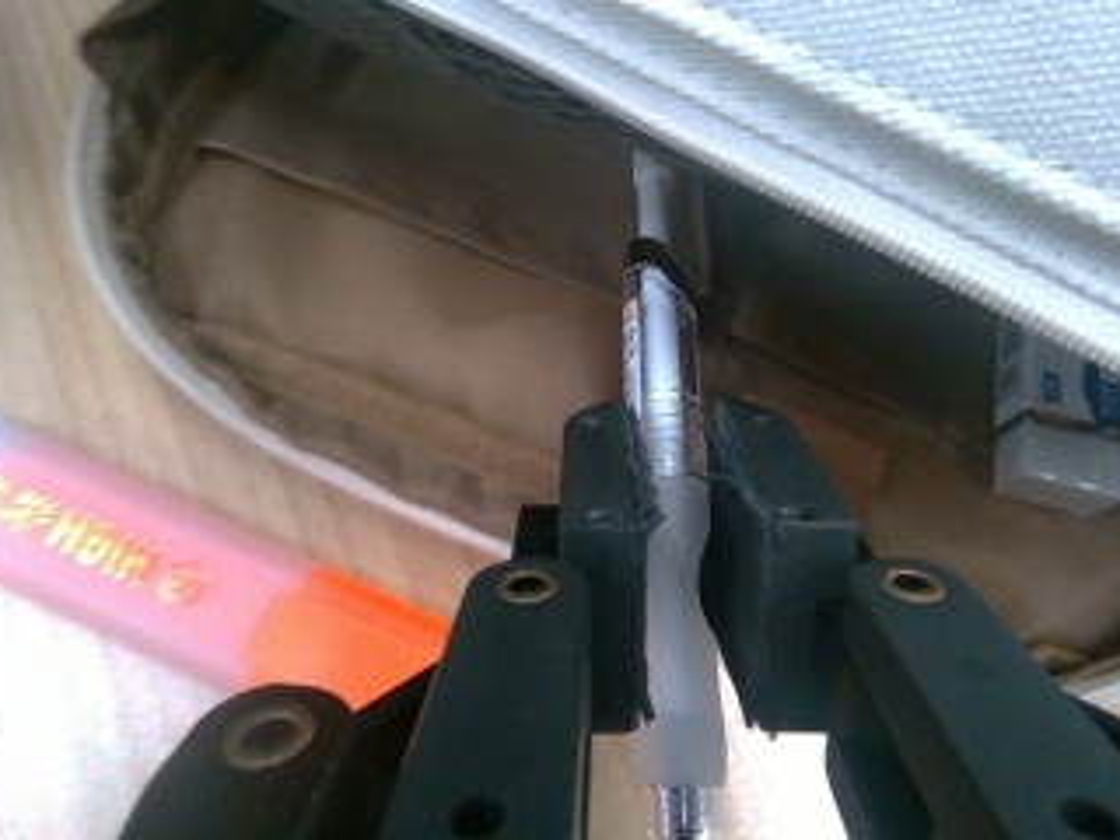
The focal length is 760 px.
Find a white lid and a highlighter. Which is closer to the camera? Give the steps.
White lid: pixel (1086, 106), depth ~ 6.3 cm
Highlighter: pixel (127, 544), depth ~ 13.1 cm
Compare the depths: 6.3 < 13.1
Closer: white lid
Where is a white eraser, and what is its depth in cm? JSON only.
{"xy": [1062, 421], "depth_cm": 12.5}
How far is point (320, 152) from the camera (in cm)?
15.0
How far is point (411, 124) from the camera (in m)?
0.154
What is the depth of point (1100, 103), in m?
0.063
